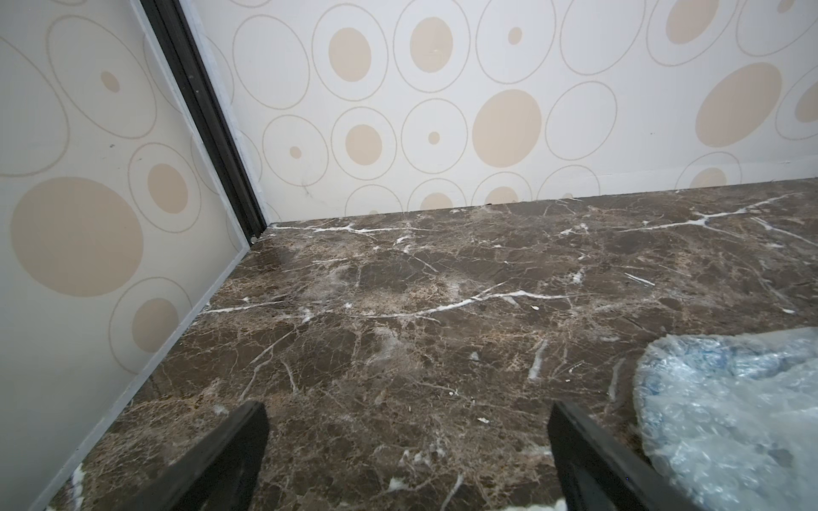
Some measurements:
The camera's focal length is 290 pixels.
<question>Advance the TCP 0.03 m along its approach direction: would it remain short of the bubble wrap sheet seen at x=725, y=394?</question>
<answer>yes</answer>
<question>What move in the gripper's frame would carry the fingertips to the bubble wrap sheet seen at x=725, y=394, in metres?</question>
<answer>0.19 m to the right, 0.06 m down, 0.05 m forward.</answer>
